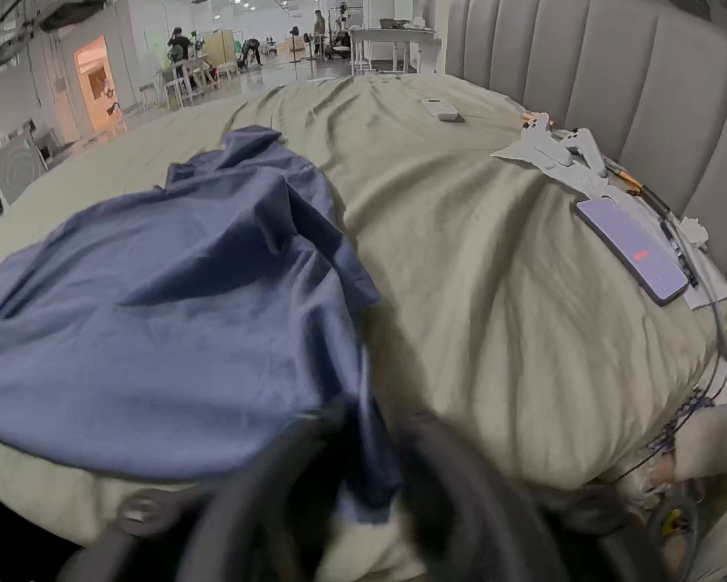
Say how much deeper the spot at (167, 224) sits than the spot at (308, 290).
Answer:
about 7.1 cm
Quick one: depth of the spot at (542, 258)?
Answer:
about 20.3 cm
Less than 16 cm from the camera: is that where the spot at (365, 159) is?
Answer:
no
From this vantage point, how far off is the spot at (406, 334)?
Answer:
about 16.4 cm
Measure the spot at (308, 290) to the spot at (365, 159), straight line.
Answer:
about 22.3 cm
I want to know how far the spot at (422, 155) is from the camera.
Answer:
about 31.6 cm
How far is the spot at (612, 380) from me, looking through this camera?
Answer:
about 13.4 cm
